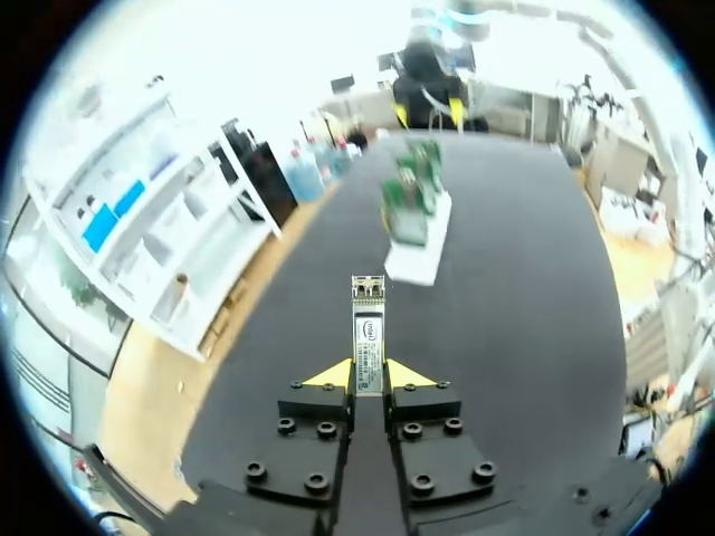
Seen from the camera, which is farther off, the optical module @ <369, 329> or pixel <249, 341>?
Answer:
pixel <249, 341>
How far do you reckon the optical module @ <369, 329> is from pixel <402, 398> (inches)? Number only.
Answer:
1.5
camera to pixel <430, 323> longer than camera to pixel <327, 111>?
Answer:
No
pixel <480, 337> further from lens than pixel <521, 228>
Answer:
No
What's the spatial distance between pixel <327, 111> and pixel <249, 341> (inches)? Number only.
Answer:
132.2
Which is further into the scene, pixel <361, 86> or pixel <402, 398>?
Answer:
pixel <361, 86>
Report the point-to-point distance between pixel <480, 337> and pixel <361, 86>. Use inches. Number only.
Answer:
119.7
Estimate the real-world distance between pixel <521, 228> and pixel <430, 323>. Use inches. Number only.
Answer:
10.7
